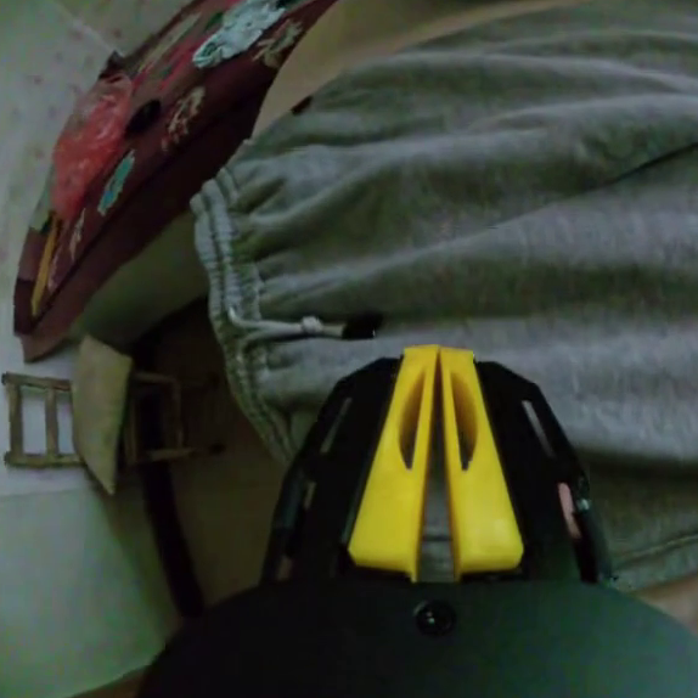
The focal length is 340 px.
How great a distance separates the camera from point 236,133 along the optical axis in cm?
58.1

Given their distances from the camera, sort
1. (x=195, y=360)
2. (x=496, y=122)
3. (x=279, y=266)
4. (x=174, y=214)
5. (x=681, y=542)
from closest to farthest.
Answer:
(x=681, y=542)
(x=496, y=122)
(x=279, y=266)
(x=174, y=214)
(x=195, y=360)

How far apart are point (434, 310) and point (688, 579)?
0.22m

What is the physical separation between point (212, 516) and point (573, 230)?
1.58m

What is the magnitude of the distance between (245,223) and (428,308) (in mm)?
171

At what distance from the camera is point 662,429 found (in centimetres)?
11.6

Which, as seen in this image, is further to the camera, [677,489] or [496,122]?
[496,122]

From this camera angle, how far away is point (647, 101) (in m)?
0.12

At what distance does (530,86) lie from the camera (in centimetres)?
17.2

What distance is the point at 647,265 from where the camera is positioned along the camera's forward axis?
13.0 centimetres

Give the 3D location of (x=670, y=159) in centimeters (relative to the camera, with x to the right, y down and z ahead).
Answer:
(18.4, -12.0, 12.4)

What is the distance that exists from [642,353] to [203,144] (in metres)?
0.75

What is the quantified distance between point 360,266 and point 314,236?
46mm

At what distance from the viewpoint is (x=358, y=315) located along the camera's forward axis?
213 millimetres

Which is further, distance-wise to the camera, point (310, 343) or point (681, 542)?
point (310, 343)

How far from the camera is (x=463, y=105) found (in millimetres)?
197

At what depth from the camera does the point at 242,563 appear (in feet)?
4.06

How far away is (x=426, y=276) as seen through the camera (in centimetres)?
18.6

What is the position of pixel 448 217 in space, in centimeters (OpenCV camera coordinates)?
(5.3, -7.6, 18.0)

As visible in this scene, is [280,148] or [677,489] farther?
[280,148]

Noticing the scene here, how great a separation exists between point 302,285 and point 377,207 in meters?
0.07

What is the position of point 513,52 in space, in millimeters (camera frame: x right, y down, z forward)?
(107, -229, 181)

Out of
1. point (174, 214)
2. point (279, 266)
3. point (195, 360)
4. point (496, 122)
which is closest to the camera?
point (496, 122)
